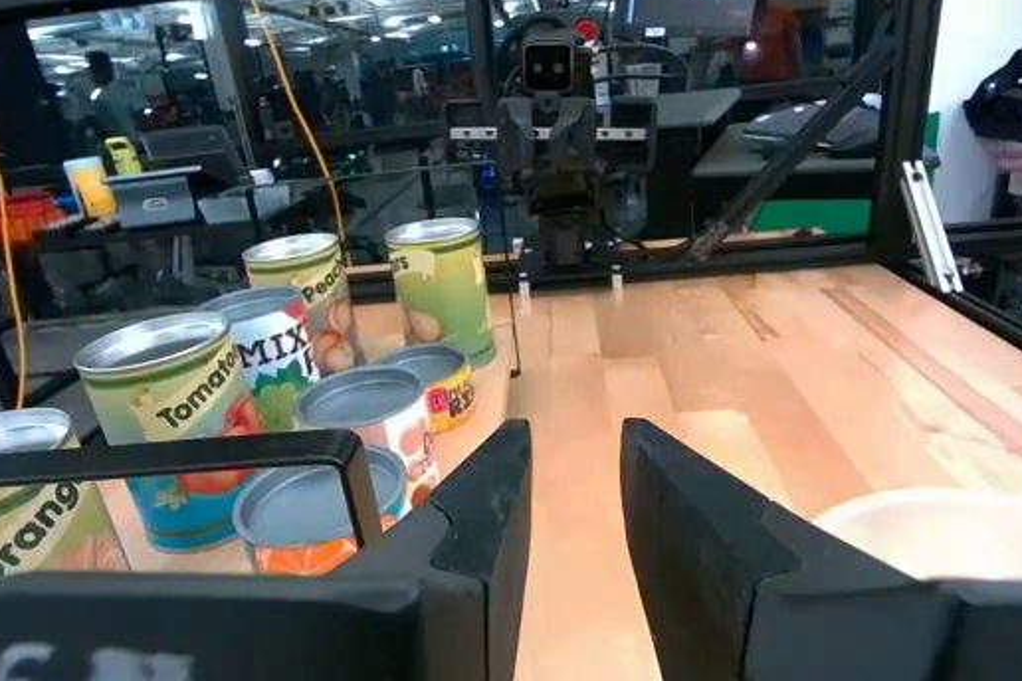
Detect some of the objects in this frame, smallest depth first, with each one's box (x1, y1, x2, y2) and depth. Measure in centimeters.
1. tin can: [234, 445, 406, 576]; 22.5 cm
2. tin can: [75, 311, 261, 552]; 27.2 cm
3. tin can: [297, 366, 440, 515]; 31.0 cm
4. tin can: [200, 287, 319, 432]; 36.4 cm
5. tin can: [376, 344, 475, 434]; 38.7 cm
6. tin can: [384, 218, 495, 368]; 42.4 cm
7. tin can: [242, 234, 364, 374]; 43.2 cm
8. monitor: [141, 125, 248, 182]; 236.9 cm

